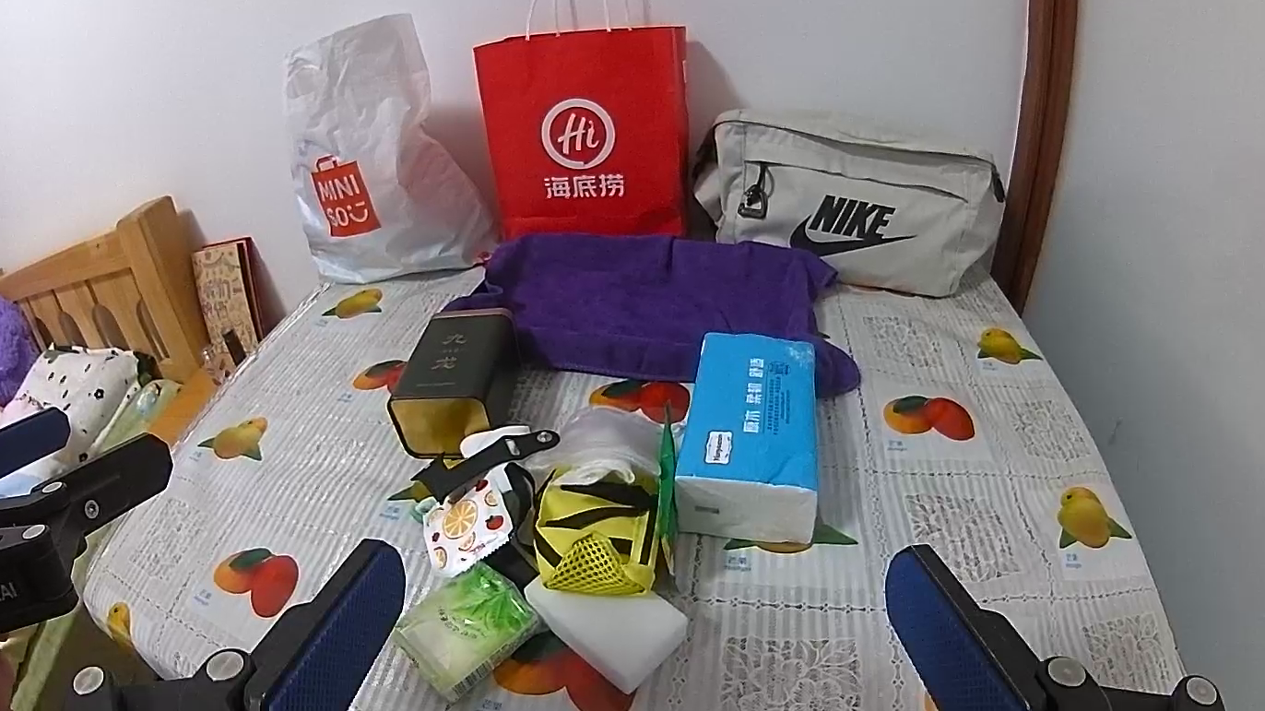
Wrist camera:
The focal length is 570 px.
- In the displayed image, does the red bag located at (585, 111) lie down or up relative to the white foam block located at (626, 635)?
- up
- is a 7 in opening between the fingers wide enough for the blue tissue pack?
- yes
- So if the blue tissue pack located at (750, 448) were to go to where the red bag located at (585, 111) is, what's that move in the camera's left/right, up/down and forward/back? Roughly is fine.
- left 5 in, then up 14 in, then forward 9 in
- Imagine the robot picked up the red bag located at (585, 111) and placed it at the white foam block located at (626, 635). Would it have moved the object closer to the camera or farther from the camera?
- closer
